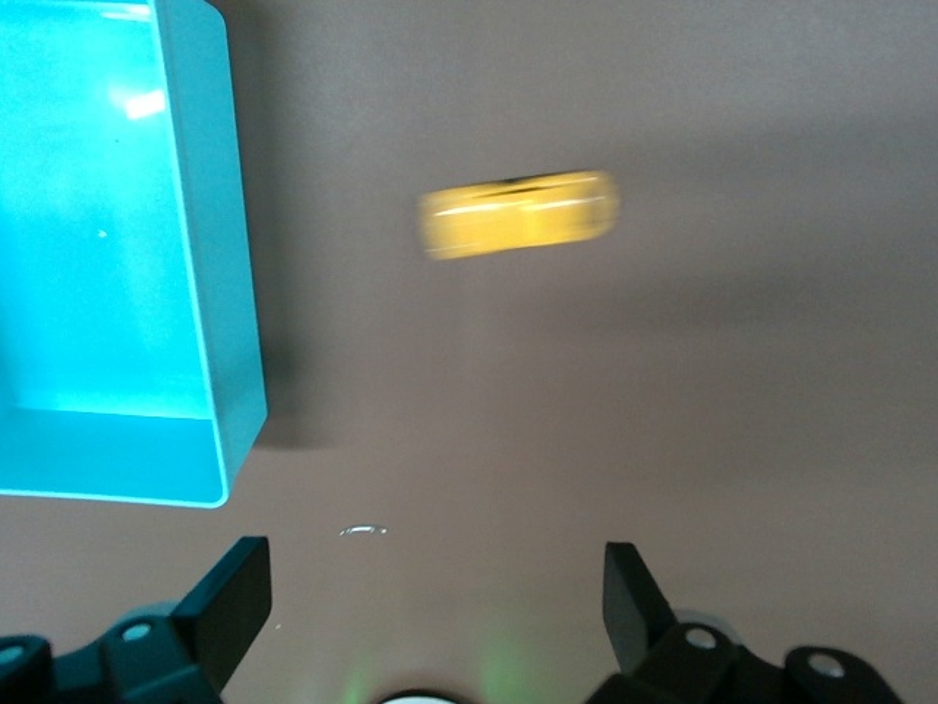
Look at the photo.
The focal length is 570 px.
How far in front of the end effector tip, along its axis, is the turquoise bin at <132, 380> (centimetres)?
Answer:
30.5 cm
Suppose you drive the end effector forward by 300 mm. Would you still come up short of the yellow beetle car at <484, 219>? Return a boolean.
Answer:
false
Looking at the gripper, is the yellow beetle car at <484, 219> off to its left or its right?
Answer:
right
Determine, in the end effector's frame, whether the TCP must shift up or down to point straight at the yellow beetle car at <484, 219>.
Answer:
up
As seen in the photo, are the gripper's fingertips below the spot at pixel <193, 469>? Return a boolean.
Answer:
true
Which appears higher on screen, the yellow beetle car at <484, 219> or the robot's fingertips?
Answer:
the yellow beetle car at <484, 219>
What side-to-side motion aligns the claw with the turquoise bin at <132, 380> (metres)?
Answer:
0.273 m left
